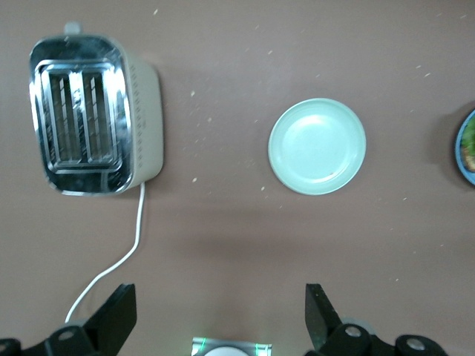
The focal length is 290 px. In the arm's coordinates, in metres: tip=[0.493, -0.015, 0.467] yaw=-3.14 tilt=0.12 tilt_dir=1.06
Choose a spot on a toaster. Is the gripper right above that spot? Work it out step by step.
Toaster: pixel (94, 93)
Spot straight below the gripper: (248, 168)
Error right in the image ≈ -0.238 m
Error up in the image ≈ 0.147 m
Image right, in the arm's axes = (cos(yaw), sin(yaw)) = (cos(-3.14), sin(-3.14)) = (-1.000, -0.002)
Image up, in the arm's axes = (-sin(yaw), cos(yaw)) = (0.002, -1.000)
Move = error right × image right + error up × image up = -0.238 × (-1.000, -0.002) + 0.147 × (0.002, -1.000) = (0.238, -0.147) m
Target = tip + move = (0.493, -0.015) + (0.238, -0.147) = (0.731, -0.162) m
Distance to move = √(0.238² + (-0.147)²) = 0.280 m
Lined up (within 0.02 m)? 0.280 ≥ 0.02, so no
